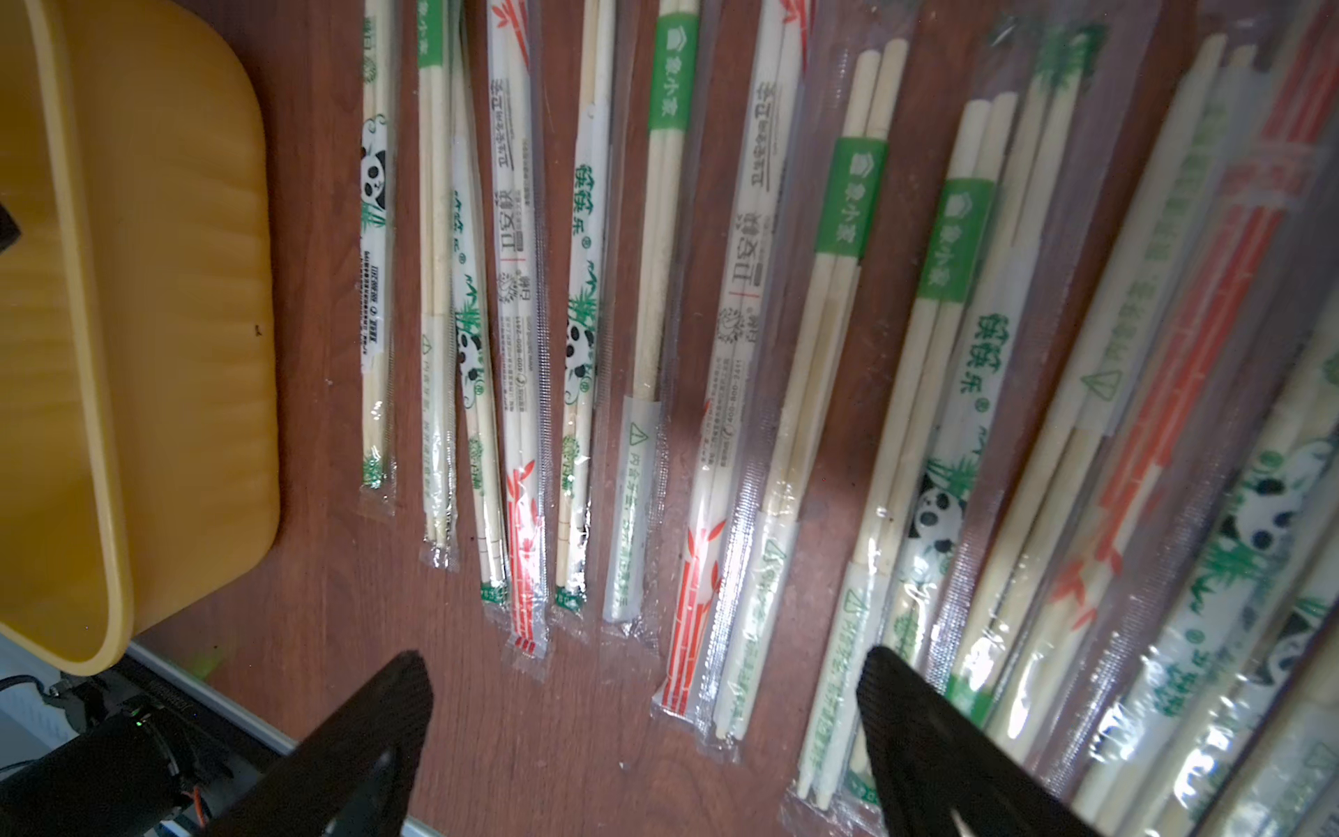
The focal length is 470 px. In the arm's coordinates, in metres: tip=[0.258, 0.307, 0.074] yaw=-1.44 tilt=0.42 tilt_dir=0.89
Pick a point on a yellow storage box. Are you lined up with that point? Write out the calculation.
Yellow storage box: at (137, 309)
Spot straight below the gripper: (708, 553)
Offset right in the picture ≈ -0.182 m
Offset up in the picture ≈ 0.070 m
Picture right, in the arm's axes = (cos(yaw), sin(yaw)) = (cos(-1.44), sin(-1.44)) = (0.130, -0.991)
Picture up, in the arm's axes = (-sin(yaw), cos(yaw)) = (0.991, 0.130)
Move = offset right × picture right + offset up × picture up = -0.182 × (0.130, -0.991) + 0.070 × (0.991, 0.130) = (0.046, 0.189) m
Target = tip + move = (0.258, 0.307) + (0.046, 0.189) = (0.304, 0.496) m
Length of the move = √(0.046² + 0.189²) = 0.195 m
Lined up (within 0.02 m)? 0.195 ≥ 0.02, so no
